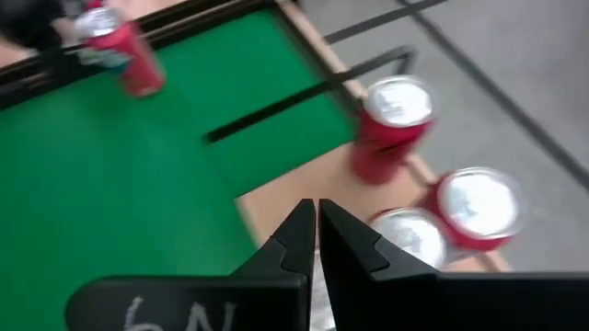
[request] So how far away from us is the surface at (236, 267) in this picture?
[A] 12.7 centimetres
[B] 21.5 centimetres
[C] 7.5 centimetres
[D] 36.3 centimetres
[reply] [D]
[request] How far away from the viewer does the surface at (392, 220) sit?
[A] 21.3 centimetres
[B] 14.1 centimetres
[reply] [A]
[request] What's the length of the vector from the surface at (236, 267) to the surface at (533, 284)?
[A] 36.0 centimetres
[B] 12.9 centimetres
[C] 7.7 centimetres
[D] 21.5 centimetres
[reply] [A]
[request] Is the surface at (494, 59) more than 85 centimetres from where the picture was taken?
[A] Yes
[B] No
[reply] [A]
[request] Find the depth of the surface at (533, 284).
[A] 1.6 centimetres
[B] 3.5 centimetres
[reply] [B]
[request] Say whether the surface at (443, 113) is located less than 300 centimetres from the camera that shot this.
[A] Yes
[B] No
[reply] [A]
